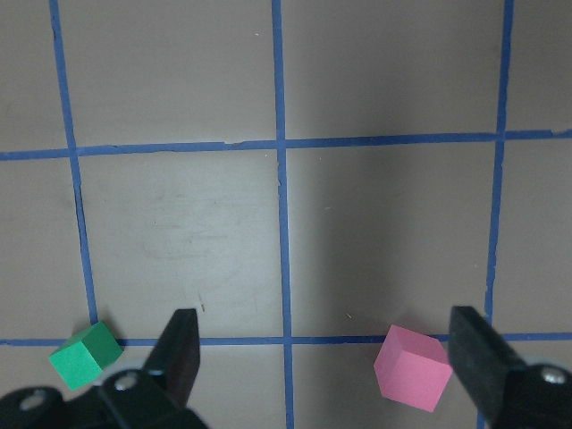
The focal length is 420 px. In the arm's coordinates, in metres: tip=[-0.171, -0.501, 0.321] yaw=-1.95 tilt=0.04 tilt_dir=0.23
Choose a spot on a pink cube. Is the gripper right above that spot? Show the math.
Pink cube: pixel (412, 366)
Where the gripper would land: (315, 198)
Error right in the image ≈ 0.102 m
Error up in the image ≈ -0.174 m
Image right, in the arm's axes = (cos(yaw), sin(yaw)) = (cos(-1.95), sin(-1.95)) = (-0.370, -0.929)
Image up, in the arm's axes = (-sin(yaw), cos(yaw)) = (0.929, -0.370)
Move = error right × image right + error up × image up = 0.102 × (-0.370, -0.929) + (-0.174) × (0.929, -0.370) = (-0.199, -0.030) m
Target = tip + move = (-0.171, -0.501) + (-0.199, -0.030) = (-0.370, -0.531) m
Distance to move = √((-0.199)² + (-0.030)²) = 0.201 m
Lined up (within 0.02 m)? 0.201 ≥ 0.02, so no
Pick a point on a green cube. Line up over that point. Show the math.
Green cube: pixel (80, 359)
Where the gripper would land: (315, 198)
Error right in the image ≈ -0.266 m
Error up in the image ≈ -0.174 m
Image right, in the arm's axes = (cos(yaw), sin(yaw)) = (cos(-1.95), sin(-1.95)) = (-0.370, -0.929)
Image up, in the arm's axes = (-sin(yaw), cos(yaw)) = (0.929, -0.370)
Move = error right × image right + error up × image up = -0.266 × (-0.370, -0.929) + (-0.174) × (0.929, -0.370) = (-0.063, 0.311) m
Target = tip + move = (-0.171, -0.501) + (-0.063, 0.311) = (-0.234, -0.190) m
Distance to move = √((-0.063)² + 0.311²) = 0.317 m
Lined up before the move (within 0.02 m)? 0.317 ≥ 0.02, so no
